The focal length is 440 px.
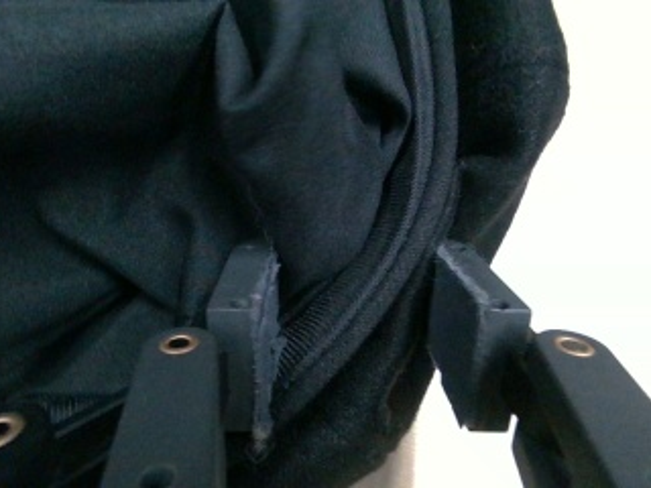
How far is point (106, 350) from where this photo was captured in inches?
3.67

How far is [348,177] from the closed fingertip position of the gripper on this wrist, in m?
0.036

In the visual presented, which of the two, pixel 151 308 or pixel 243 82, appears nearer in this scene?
pixel 243 82

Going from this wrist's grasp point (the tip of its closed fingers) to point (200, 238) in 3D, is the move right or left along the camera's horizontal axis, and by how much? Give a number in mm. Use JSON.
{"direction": "left", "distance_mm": 31}

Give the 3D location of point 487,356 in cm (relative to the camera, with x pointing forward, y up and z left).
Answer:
(7.3, -1.8, -2.6)

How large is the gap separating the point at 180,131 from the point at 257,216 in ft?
0.077

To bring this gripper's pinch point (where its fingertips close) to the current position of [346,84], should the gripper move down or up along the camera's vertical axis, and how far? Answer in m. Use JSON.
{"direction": "up", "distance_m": 0.038}

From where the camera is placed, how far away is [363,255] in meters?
0.087

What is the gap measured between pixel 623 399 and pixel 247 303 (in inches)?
2.09

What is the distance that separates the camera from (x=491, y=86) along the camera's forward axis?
3.40 inches

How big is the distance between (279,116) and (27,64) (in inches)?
1.64

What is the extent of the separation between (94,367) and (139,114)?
54 mm

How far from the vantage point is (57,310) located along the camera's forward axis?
0.090 meters

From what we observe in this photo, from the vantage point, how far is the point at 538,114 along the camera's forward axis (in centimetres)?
8.4

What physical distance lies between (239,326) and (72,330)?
0.048 m

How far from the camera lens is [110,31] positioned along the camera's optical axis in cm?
7.2

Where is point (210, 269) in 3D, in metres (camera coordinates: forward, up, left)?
(0.090, -0.005, 0.024)

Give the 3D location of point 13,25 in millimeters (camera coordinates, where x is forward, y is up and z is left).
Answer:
(69, 36, 51)

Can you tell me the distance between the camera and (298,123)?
75 mm

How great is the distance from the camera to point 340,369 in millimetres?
88

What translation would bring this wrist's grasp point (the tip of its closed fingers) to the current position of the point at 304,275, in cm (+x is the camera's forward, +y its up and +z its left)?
(-2.8, 0.1, 1.0)

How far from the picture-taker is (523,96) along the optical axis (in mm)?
83

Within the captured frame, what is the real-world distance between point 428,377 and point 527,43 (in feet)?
0.229

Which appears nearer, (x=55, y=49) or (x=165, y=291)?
(x=55, y=49)
